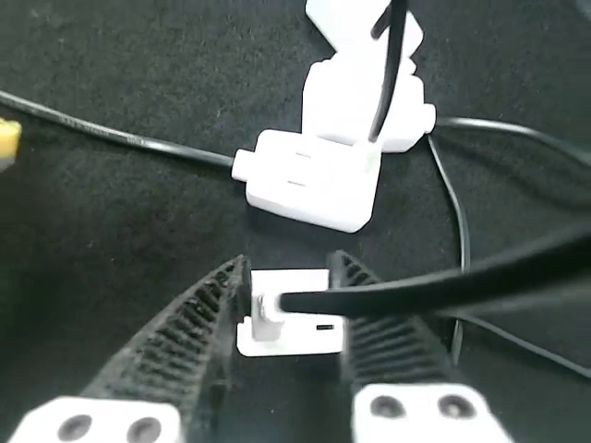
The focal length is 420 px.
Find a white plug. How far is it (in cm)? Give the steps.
Position in the image: (308, 179)
Opposite edges: (234, 166), (375, 190)
Size in the image = √((375 - 234)² + (190 - 166)²) = 143 px
Physical size ≈ 5.6 cm
Depth = focal length × physical size / size in the image = 420 × 5.6 / 143 = 16.4 cm
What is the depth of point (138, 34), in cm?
18.2
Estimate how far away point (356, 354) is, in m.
0.089
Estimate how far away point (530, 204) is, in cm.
18.7
